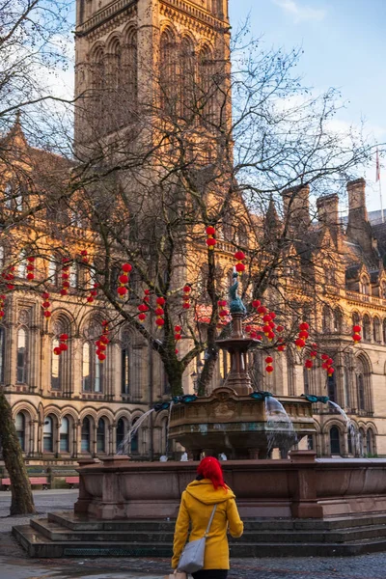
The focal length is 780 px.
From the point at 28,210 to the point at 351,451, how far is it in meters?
50.0

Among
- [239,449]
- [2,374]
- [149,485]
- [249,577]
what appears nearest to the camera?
[249,577]

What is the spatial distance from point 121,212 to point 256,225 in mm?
3574

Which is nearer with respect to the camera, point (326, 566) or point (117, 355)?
point (326, 566)

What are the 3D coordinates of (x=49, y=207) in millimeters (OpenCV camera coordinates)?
(-3008, -1712, 16297)

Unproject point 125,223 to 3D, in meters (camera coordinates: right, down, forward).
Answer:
(-1.67, -1.64, 19.31)

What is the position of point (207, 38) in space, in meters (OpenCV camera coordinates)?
(1.20, -20.13, 62.16)

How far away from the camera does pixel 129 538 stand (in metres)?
11.8

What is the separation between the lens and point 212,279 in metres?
19.0

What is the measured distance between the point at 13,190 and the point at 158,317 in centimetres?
466

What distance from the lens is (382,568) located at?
968 centimetres

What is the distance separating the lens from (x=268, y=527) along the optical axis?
11.6 metres

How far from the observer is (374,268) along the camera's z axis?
71.4 meters

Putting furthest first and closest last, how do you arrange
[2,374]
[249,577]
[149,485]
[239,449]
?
[2,374], [239,449], [149,485], [249,577]

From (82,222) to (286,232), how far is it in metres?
5.69

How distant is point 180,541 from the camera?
6598 mm

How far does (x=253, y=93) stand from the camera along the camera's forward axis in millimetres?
19625

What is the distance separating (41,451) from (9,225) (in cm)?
3139

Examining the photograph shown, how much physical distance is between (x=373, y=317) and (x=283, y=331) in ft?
158

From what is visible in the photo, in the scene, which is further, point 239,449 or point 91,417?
point 91,417

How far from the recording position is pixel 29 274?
17.8m

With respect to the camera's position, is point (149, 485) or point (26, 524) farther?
point (26, 524)

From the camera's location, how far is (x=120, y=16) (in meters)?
61.9
